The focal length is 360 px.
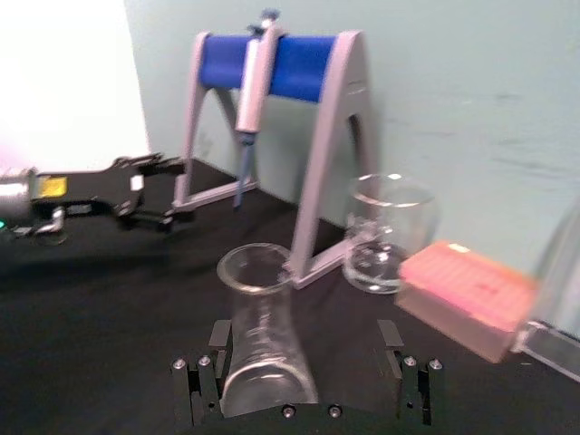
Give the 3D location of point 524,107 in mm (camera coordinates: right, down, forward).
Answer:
(223, -104, 333)

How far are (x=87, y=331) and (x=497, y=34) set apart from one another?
49.2cm

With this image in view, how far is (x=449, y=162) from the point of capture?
0.403 meters

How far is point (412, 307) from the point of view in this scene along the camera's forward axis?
1.259 ft

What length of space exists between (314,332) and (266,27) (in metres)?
0.336

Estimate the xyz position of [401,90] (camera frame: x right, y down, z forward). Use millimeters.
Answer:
(135, -151, 420)

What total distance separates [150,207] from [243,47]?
311mm

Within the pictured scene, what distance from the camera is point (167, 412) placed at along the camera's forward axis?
281 mm

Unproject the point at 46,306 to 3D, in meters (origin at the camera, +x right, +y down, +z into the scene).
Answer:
(-0.266, 0.099, 0.391)

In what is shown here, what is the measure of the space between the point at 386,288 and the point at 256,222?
242 mm

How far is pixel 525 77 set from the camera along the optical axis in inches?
12.80

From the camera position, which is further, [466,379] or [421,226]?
[421,226]

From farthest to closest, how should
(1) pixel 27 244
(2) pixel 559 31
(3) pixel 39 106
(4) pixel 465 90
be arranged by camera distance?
(3) pixel 39 106 > (1) pixel 27 244 > (4) pixel 465 90 > (2) pixel 559 31

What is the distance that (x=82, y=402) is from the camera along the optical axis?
28.8 centimetres

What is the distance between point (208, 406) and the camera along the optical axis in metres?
0.122

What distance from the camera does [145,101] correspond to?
101.1 cm

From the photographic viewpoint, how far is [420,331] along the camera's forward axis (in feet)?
1.194

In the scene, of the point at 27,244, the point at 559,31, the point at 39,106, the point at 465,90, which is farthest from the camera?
the point at 39,106

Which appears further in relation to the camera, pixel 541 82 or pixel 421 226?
pixel 421 226

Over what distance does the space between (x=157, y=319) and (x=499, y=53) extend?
1.413 feet

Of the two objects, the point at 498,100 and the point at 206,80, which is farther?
the point at 206,80

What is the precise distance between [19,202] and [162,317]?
0.174 meters

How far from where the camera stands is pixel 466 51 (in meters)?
0.355
